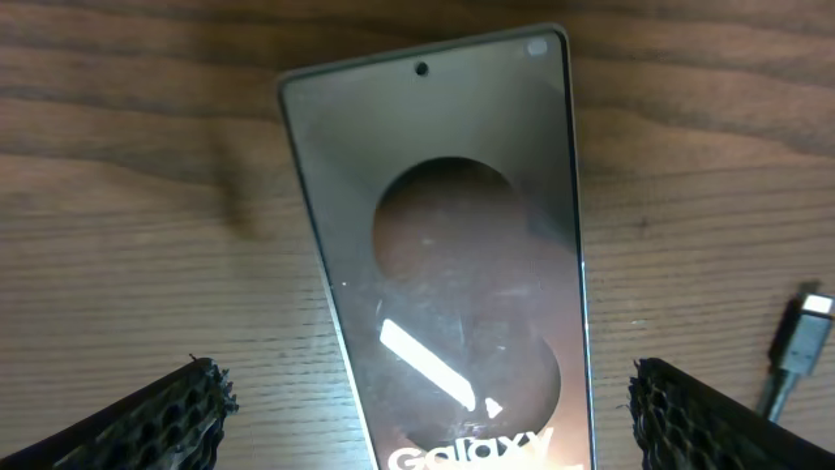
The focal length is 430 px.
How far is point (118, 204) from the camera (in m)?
0.121
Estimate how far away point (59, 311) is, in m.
0.129
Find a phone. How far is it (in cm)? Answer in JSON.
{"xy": [431, 128], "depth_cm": 11.3}
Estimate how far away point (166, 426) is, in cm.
7.7
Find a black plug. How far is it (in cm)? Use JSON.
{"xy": [804, 328], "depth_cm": 14.9}
